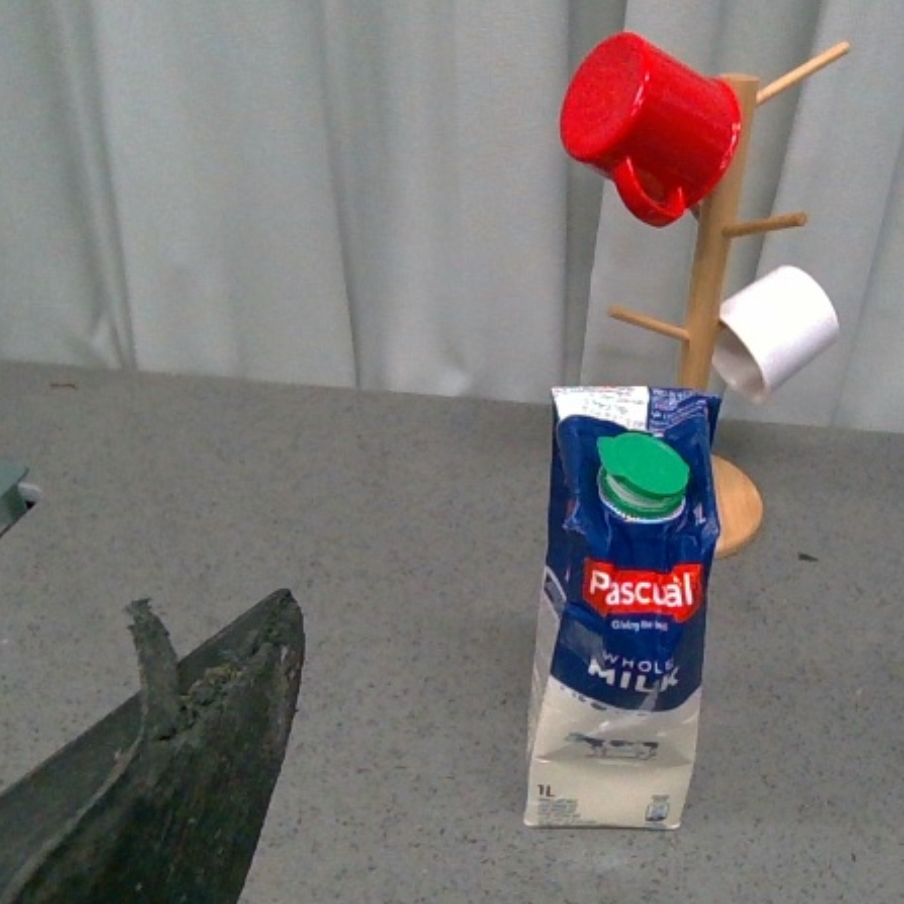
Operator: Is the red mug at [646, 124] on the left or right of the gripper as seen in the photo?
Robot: Right, judging by the image.
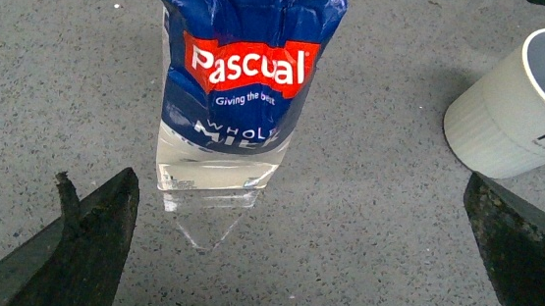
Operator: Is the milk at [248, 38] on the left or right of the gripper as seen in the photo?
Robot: Left, judging by the image.
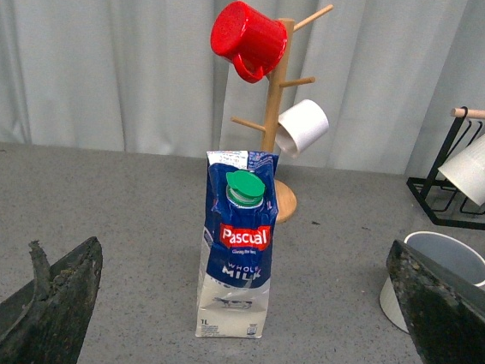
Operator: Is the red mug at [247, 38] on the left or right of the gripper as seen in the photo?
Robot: Right, judging by the image.
